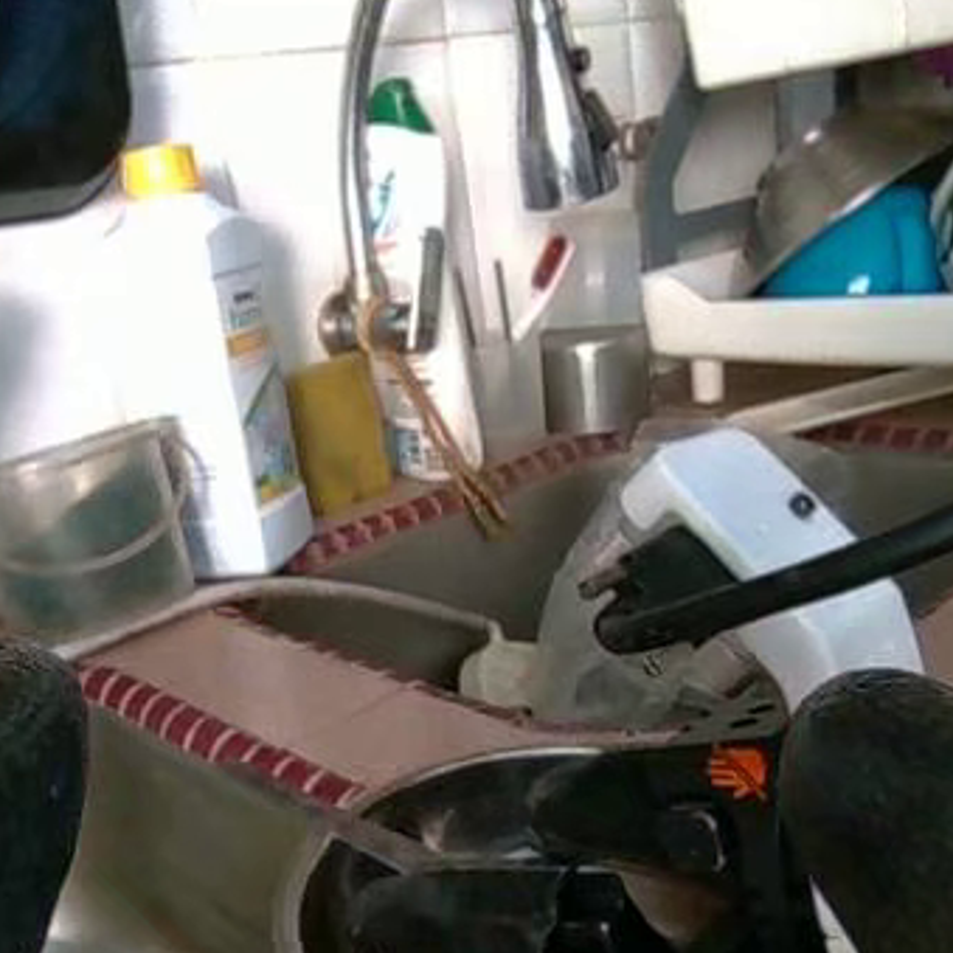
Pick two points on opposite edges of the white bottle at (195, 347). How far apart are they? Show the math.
Real size ~ 22.5 cm
Endpoints: (159, 148), (237, 574)
Apparent size = sqrt((237 - 159)**2 + (574 - 148)**2) = 433 px
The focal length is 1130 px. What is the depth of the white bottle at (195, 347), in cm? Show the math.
Depth = focal length * real size / apparent size = 1130 * 22.5 / 433 = 58.7 cm
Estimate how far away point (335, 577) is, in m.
0.68
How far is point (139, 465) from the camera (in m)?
0.56
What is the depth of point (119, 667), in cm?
54.4
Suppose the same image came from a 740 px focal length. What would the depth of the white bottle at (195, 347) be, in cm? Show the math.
Depth = focal length * real size / apparent size = 740 * 22.5 / 433 = 38.5 cm
